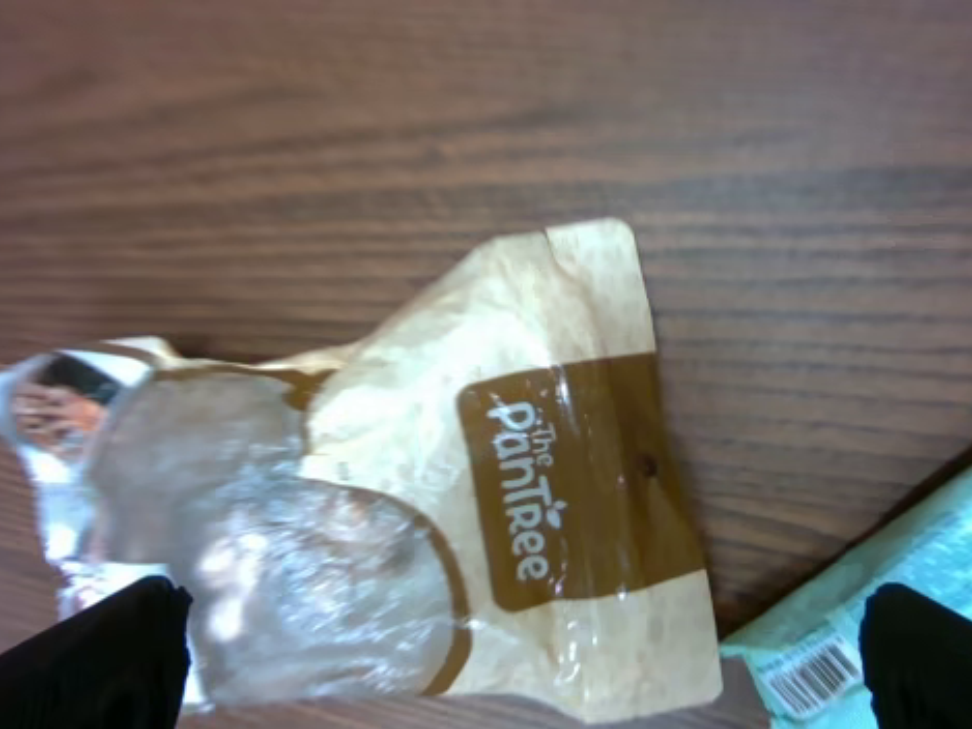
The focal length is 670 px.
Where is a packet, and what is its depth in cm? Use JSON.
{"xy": [396, 493], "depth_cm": 20.1}
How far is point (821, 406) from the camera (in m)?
0.210
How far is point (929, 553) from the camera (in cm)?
18.4
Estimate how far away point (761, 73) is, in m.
0.209
